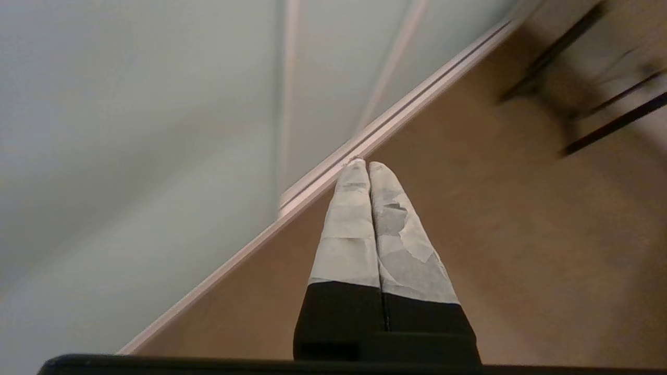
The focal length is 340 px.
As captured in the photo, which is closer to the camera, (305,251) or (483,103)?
(305,251)

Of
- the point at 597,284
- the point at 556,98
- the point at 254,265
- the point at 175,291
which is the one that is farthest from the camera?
the point at 556,98

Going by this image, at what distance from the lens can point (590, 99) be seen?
54.13 inches

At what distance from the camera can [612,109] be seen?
1.34 m

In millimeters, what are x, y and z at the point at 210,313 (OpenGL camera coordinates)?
(-323, -322, -860)

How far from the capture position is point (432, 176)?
1.20 metres

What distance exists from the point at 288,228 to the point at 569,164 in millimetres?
1184

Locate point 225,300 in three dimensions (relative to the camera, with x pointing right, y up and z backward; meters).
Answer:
(-0.290, -0.296, -0.880)

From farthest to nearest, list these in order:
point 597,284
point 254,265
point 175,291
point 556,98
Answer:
point 556,98, point 597,284, point 254,265, point 175,291

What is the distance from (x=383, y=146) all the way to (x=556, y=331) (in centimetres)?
81.2

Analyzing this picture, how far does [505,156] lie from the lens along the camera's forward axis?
1.31 meters

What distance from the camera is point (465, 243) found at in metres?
1.11

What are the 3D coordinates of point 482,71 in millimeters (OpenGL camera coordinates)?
(657, 526, -1494)

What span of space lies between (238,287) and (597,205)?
1.37 meters

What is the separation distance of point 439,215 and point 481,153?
1.143 feet

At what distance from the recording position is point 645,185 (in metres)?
1.39

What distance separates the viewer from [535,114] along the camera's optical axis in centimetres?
144.7

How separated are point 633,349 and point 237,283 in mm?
1255

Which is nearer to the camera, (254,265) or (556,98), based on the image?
(254,265)

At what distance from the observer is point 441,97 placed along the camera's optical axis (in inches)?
54.03

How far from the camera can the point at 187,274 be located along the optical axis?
27.79 inches

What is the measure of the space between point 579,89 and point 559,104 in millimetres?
99
